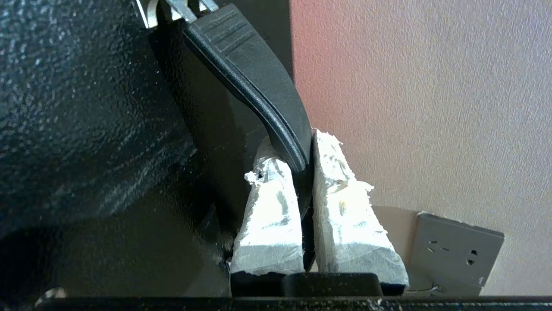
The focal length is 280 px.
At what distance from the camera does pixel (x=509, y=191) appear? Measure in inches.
12.5 inches
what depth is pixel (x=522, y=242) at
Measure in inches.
13.2 inches
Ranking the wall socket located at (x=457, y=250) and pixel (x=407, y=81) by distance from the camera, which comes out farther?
the wall socket located at (x=457, y=250)
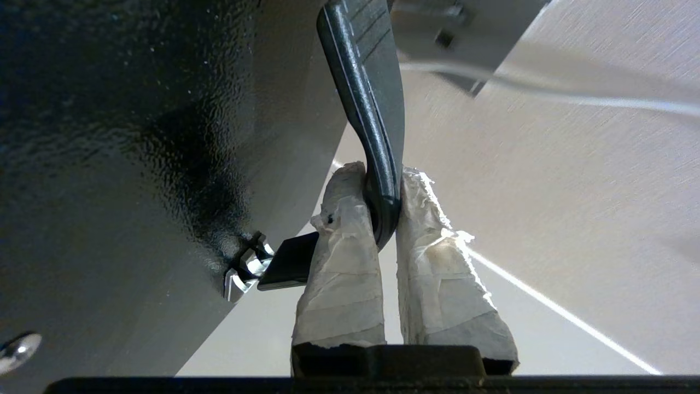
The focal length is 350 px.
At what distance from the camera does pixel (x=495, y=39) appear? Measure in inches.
10.0 inches
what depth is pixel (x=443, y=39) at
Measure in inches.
11.0 inches
